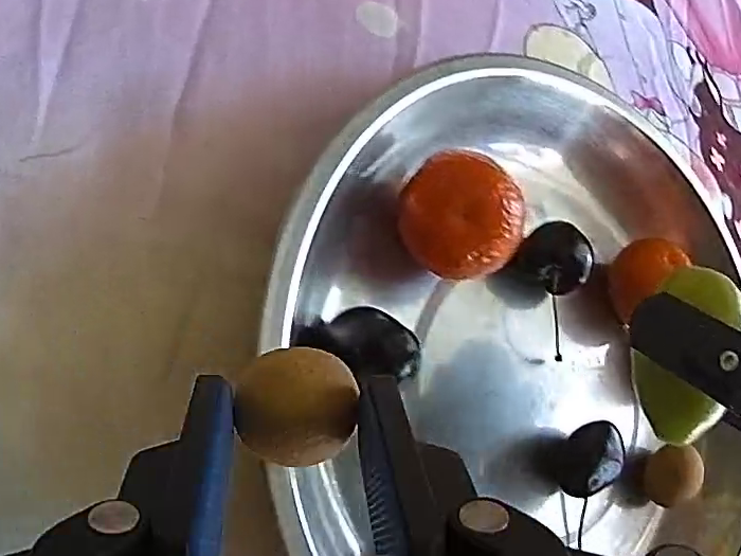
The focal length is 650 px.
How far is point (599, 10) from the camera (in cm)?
30.9
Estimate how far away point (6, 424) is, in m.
0.151
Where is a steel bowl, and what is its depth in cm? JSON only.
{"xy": [493, 392], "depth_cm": 20.9}
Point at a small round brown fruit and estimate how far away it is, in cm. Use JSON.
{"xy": [293, 397], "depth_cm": 12.1}
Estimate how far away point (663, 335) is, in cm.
15.5
